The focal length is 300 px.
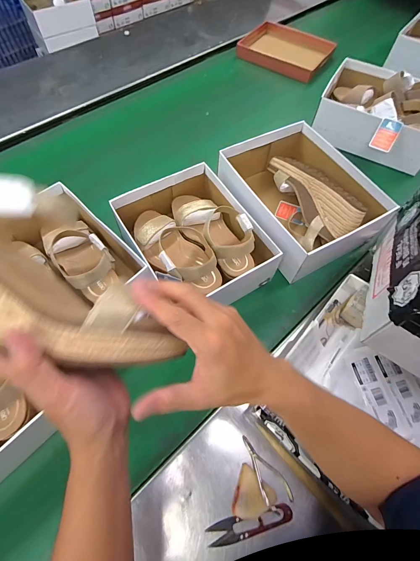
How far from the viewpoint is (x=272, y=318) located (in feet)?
1.907

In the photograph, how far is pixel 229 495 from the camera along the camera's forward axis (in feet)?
1.414

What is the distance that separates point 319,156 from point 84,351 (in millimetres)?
696

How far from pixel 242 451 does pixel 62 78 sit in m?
1.075

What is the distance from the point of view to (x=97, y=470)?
0.237 m

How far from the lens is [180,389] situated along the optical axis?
24.5cm

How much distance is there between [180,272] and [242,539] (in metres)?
0.388

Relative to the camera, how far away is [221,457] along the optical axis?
452mm

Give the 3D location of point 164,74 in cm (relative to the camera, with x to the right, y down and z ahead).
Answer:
(-14.8, -66.9, 96.5)

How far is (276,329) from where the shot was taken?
0.574 metres

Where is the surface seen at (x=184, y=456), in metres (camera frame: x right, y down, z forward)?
(-0.039, 0.266, 0.450)

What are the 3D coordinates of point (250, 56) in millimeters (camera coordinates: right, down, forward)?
(134, -741, 982)

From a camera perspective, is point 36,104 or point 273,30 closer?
point 36,104

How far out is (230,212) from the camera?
1.798 feet

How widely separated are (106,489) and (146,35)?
130.1 centimetres

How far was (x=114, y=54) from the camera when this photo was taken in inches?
38.10

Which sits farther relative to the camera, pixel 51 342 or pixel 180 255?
pixel 180 255

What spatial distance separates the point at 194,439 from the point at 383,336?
0.315m

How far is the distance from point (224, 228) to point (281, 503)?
470 mm

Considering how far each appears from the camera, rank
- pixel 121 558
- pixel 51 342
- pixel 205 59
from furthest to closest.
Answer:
pixel 205 59 > pixel 121 558 > pixel 51 342

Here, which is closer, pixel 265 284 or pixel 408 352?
pixel 408 352

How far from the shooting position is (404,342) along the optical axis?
387 millimetres

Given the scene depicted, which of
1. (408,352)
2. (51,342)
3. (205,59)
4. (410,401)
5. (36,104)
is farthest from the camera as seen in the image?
(205,59)
